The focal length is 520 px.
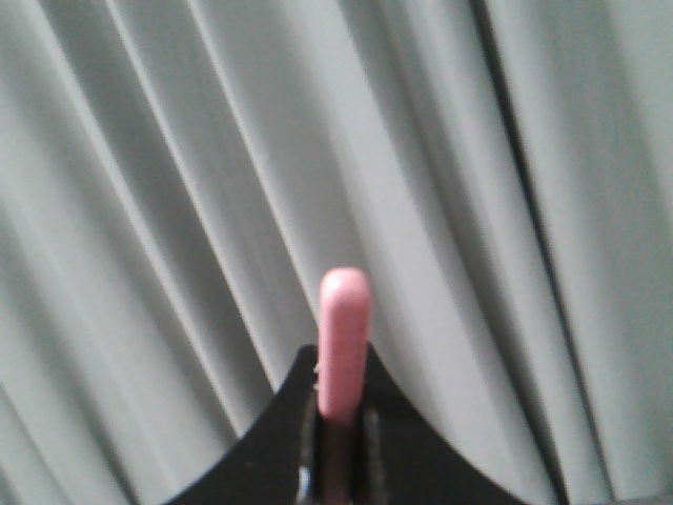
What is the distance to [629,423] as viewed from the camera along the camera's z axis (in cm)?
51.2

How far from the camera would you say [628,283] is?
49.8 cm

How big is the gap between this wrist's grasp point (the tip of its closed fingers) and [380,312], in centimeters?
47.9

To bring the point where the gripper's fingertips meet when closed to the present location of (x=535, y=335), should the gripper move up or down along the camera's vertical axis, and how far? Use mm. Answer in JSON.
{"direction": "down", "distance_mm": 63}

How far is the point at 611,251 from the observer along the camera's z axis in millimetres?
491

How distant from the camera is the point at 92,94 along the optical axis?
545 millimetres

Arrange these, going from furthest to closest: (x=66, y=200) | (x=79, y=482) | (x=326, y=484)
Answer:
(x=79, y=482) → (x=66, y=200) → (x=326, y=484)

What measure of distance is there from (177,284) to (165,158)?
0.14 meters

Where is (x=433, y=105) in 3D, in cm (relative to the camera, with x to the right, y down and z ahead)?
(9.5, -12.7, 48.9)

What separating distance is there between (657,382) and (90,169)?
2.080 feet

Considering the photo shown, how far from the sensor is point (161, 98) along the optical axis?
20.70 inches

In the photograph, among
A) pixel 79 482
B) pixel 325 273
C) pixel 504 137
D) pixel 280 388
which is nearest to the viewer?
pixel 280 388

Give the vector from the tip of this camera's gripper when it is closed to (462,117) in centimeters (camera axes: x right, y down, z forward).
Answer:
(11.5, -14.4, 35.8)

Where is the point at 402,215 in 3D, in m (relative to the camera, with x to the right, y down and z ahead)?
(0.069, -0.025, 0.517)

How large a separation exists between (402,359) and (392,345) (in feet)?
0.07

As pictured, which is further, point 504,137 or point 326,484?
point 504,137

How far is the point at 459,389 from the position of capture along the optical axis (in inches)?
21.97

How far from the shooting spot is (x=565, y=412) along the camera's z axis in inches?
20.81

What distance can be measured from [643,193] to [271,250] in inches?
14.80

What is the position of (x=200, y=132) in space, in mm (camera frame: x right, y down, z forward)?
(-140, -114, 549)

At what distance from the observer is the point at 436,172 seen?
0.52 m

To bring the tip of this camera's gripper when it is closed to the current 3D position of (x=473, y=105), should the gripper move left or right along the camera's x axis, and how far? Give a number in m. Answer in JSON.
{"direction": "right", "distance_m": 0.124}

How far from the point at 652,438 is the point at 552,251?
0.690ft

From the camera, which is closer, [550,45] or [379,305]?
[550,45]

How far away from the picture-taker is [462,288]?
0.53 m

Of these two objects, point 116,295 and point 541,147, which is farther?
point 116,295

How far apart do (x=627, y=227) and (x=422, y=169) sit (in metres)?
0.20
